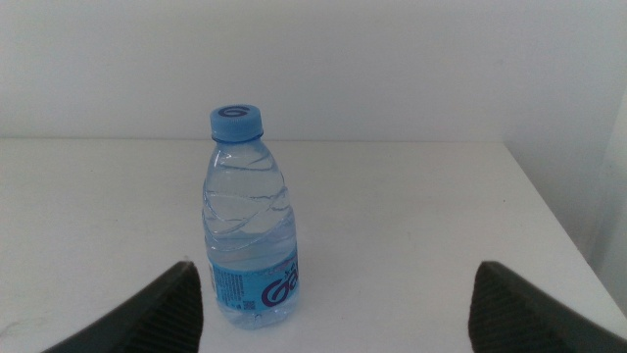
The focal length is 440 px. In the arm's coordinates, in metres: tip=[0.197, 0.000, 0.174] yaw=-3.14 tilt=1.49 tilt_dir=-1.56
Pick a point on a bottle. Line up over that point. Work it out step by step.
Bottle: pixel (250, 226)
Going straight down, the gripper lands: below the picture
Offset right in the picture ≈ -0.050 m
Offset up in the picture ≈ 0.152 m
Picture right, in the arm's axes = (cos(yaw), sin(yaw)) = (cos(-3.14), sin(-3.14)) = (-1.000, -0.002)
Picture up, in the arm's axes = (-sin(yaw), cos(yaw)) = (0.002, -1.000)
Move = offset right * picture right + offset up * picture up = -0.050 * (-1.000, -0.002) + 0.152 * (0.002, -1.000) = (0.050, -0.152) m
Target = tip + move = (0.197, 0.000) + (0.050, -0.152) = (0.247, -0.152) m
Length of the move = sqrt(0.050^2 + (-0.152)^2) = 0.160 m
Already lined up (within 0.02 m)? 0.160 >= 0.02, so no
